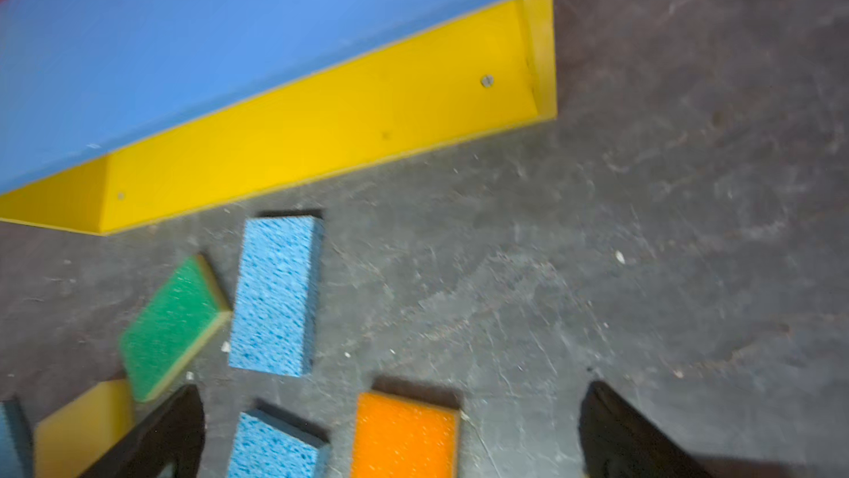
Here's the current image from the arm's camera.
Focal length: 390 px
**Looking through the back of a transparency of this image, is the yellow sponge @ (x=85, y=429) on the left or right of the orange sponge @ (x=406, y=434)?**
right

**Horizontally speaking, is the yellow sponge @ (x=85, y=429) between the blue sponge @ (x=280, y=259) and the left edge of the image?**
yes

**Suppose a coordinate system puts the dark-green sponge @ (x=184, y=314) at a lower x than the orange sponge @ (x=406, y=434). Toward which image side, left or right, does x increase?**
right

**In a NumPy image array indexed as img[row, col] with row 0 at the top, is the row index of the yellow sponge @ (x=85, y=429) larger than that of the dark-green sponge @ (x=184, y=314)?**
yes

**In standard image coordinates, is the x value of the blue sponge @ (x=280, y=259) greater than half the image width?**
no

